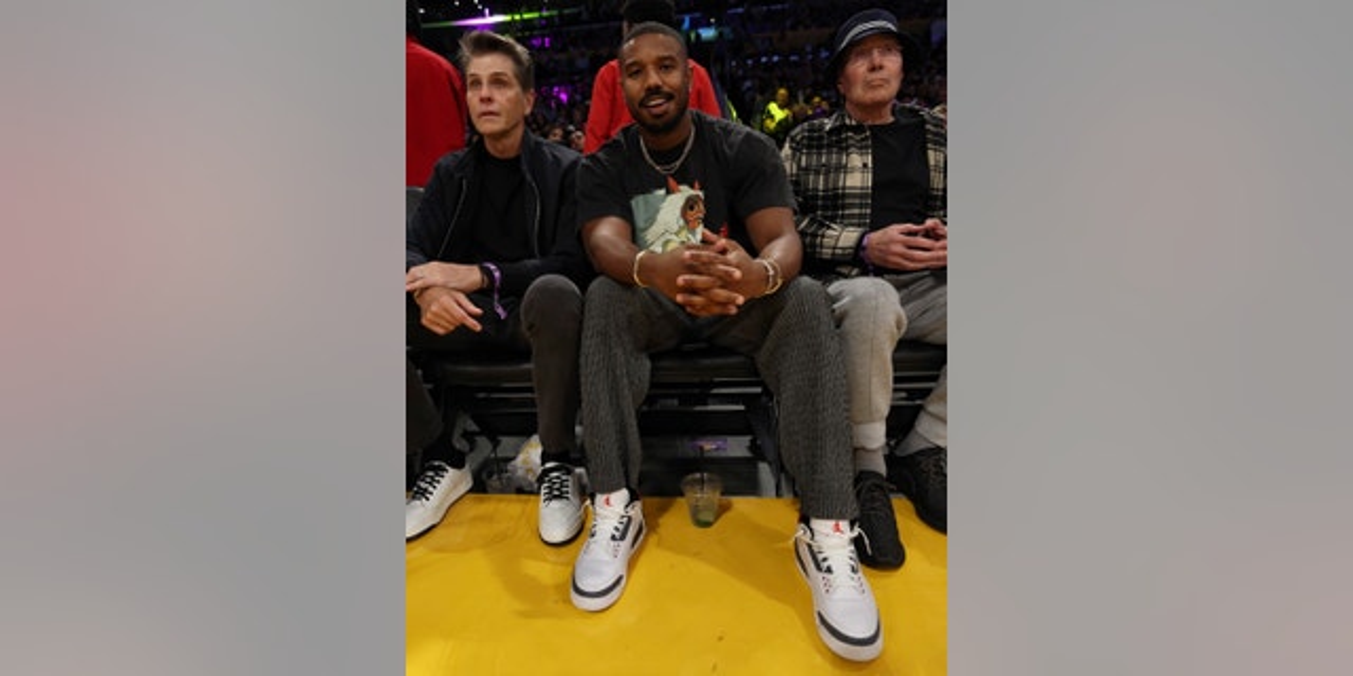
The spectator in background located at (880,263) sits 5.2 feet from the camera.
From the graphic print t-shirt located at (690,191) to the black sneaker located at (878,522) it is 2.7 feet.
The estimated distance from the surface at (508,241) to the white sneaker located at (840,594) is 3.6 feet.
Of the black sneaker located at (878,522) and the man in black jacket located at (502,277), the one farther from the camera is the man in black jacket.
